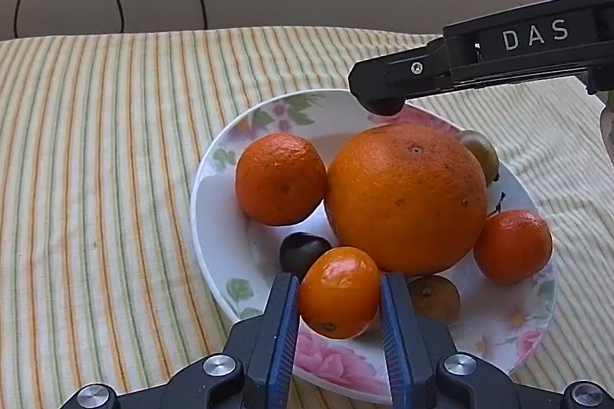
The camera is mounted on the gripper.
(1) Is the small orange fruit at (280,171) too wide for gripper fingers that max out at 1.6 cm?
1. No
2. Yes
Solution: 2.
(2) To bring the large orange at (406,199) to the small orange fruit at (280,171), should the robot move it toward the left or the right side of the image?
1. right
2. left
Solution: 2.
